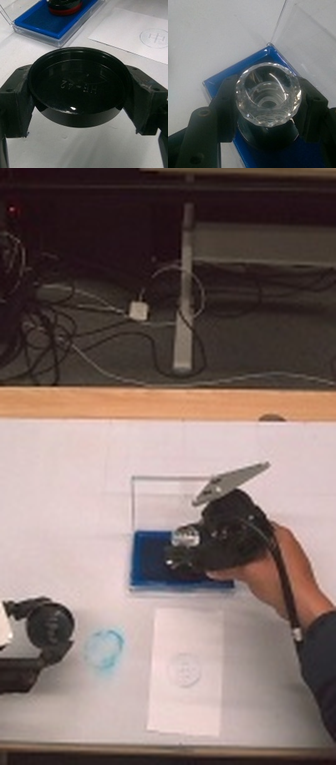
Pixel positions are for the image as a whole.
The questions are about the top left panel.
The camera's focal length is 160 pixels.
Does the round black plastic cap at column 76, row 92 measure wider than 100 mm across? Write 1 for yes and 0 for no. 0
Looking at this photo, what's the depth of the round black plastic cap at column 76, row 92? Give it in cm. 10 cm from the camera.
